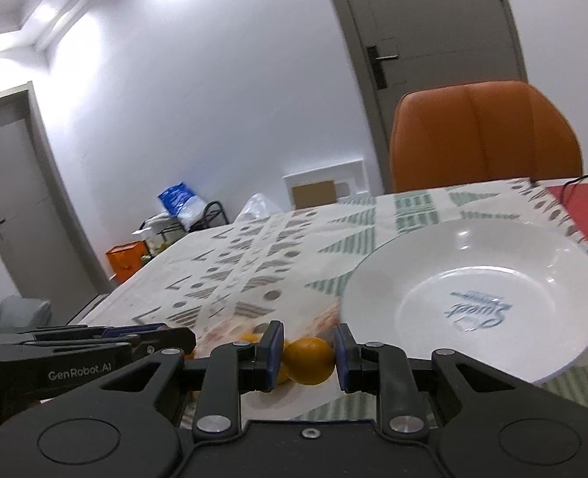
Which of pixel 46,216 or pixel 470,27 is the shorter distance from the camera?
=> Pixel 470,27
is the camera less than 0.9 m away from pixel 582,167
=> Yep
For my depth test, please say which of pixel 268,196 and pixel 175,266 is the farther object.
=> Pixel 268,196
Pixel 110,82 is less than 4.3 m from camera, true?
=> Yep
What's the z-distance of pixel 212,94 from the camera? No need to be exact.
=> Around 1.8 m
How far off is pixel 582,167 from pixel 268,196? No need to be exact.
=> Around 1.6 m
How far is pixel 110,82 to pixel 470,27? No need to be exact.
=> Around 2.3 m
